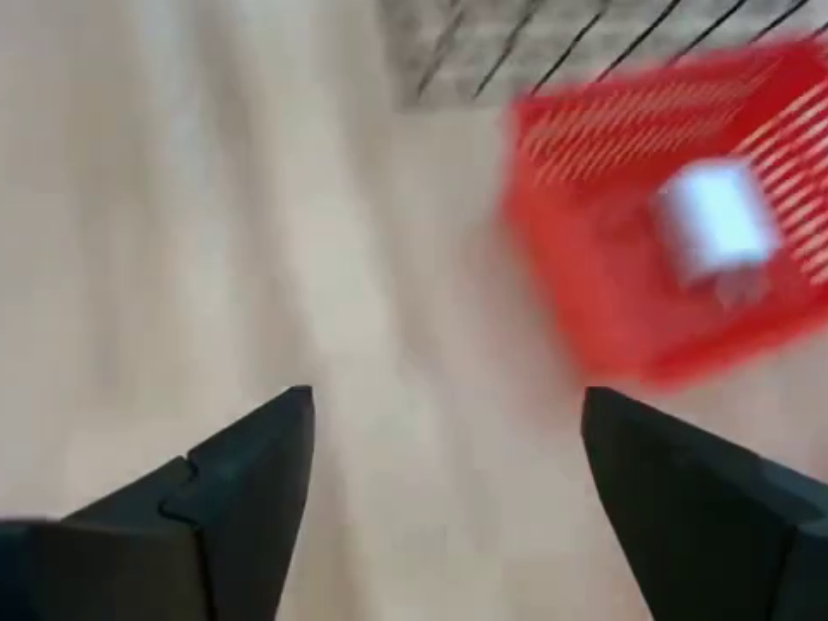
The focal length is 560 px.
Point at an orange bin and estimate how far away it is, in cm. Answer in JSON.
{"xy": [758, 102], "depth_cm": 24.7}
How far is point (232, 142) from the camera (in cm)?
24.6
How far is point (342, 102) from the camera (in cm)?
26.0
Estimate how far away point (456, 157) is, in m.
0.258
